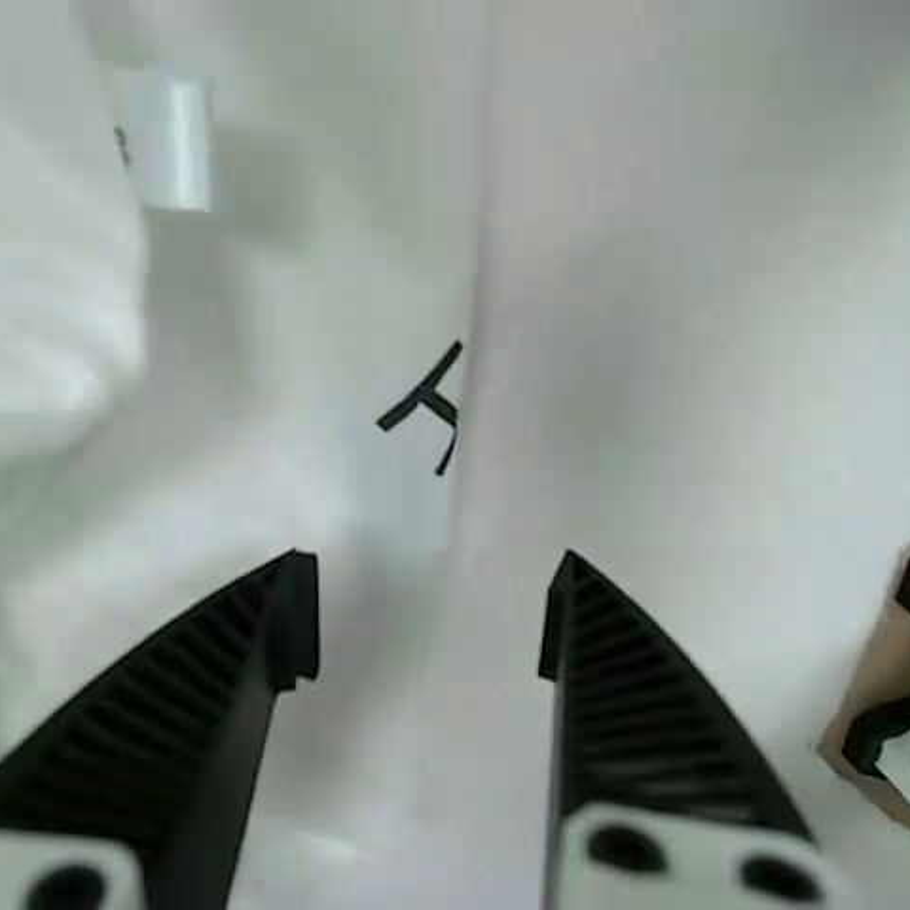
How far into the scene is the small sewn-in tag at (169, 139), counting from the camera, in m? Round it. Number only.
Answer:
0.12
